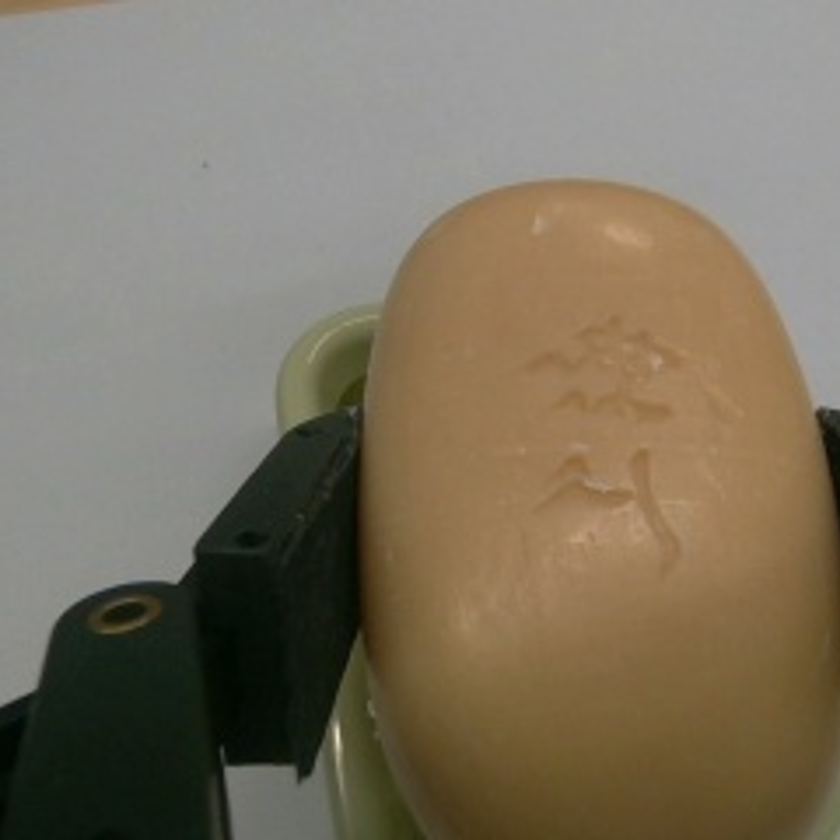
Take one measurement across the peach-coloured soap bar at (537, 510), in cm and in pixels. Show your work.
True span ≈ 5.1 cm
Opposite edges: (362, 510), (831, 510)
Span in the image = 831 − 362 = 469 px
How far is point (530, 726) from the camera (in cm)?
7.0
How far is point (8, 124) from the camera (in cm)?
23.0
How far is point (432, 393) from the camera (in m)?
0.08
